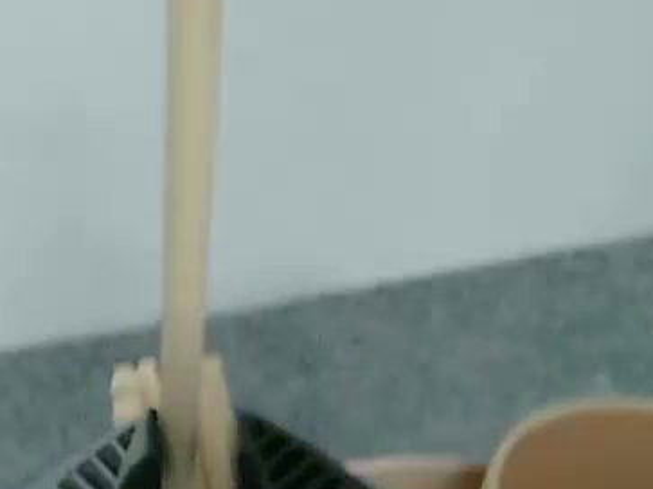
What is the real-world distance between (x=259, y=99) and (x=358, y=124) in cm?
6.3

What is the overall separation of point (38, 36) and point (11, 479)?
188 mm

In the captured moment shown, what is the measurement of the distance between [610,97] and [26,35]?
34.3cm

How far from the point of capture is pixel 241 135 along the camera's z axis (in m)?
0.395

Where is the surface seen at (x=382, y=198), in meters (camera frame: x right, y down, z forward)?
(0.031, -0.026, 0.468)

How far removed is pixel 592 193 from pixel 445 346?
0.539ft

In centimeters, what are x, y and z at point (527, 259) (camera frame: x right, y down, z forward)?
(13.2, 1.1, 56.1)

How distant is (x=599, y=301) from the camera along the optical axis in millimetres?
538

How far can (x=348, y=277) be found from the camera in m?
0.497

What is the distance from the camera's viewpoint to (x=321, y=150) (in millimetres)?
425

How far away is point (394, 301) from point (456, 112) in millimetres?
116

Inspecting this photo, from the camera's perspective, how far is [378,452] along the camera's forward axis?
39.7cm

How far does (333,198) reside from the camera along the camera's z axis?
1.477ft

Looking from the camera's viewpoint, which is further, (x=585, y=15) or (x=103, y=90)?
(x=585, y=15)

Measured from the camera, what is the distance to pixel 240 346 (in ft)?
1.439

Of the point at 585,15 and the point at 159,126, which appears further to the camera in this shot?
the point at 585,15

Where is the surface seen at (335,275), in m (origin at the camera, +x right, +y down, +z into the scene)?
(0.005, 0.019, 0.490)

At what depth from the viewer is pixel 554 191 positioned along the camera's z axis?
0.541 m

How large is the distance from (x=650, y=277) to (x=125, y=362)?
0.357m

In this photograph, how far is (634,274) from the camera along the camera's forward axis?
22.48 inches

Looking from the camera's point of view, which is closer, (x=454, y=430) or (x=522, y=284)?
(x=454, y=430)

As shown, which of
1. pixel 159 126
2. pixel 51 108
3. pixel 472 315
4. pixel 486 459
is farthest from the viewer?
pixel 472 315

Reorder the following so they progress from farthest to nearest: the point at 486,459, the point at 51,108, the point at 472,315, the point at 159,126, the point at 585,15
the point at 472,315 > the point at 585,15 > the point at 486,459 > the point at 159,126 > the point at 51,108
